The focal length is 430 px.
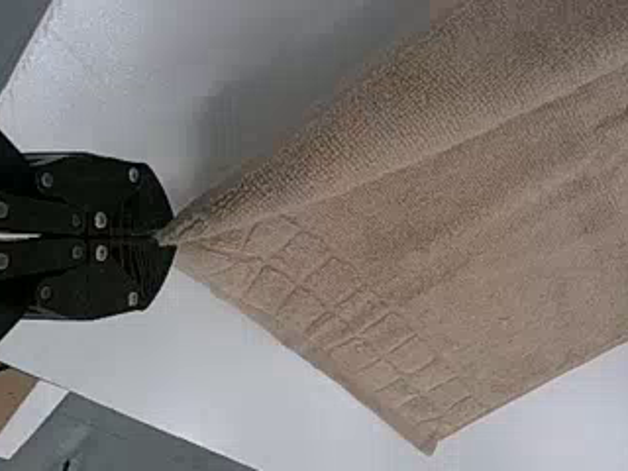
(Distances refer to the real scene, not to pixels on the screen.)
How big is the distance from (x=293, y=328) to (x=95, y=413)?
157.4 cm

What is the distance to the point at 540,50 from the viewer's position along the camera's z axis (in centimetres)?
19.0

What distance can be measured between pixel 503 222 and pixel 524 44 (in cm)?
10.2

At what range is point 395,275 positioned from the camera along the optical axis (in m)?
0.266

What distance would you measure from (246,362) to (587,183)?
0.801ft

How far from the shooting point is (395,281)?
0.269 m

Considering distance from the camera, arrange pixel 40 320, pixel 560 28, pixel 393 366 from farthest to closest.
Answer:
1. pixel 393 366
2. pixel 40 320
3. pixel 560 28

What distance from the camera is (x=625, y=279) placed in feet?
0.911

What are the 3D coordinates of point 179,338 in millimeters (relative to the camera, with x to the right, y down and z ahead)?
(-90, 69, 286)

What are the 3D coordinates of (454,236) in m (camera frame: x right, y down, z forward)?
(0.084, 0.001, 0.253)

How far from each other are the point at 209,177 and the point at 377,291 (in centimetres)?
12.6

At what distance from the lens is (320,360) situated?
0.978 feet

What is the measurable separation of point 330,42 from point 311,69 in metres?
0.015

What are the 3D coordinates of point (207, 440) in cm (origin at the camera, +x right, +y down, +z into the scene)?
(-8.7, 16.7, 34.7)

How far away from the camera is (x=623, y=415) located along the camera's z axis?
36.9 centimetres

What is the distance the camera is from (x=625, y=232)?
26.2cm

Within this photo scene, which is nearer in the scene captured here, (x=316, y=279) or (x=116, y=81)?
(x=116, y=81)

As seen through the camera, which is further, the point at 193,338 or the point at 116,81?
the point at 193,338

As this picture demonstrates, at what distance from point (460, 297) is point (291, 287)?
11.2 centimetres

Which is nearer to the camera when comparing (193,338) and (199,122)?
(199,122)

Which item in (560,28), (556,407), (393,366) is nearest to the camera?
(560,28)

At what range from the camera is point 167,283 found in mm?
261

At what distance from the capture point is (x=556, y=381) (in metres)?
0.337
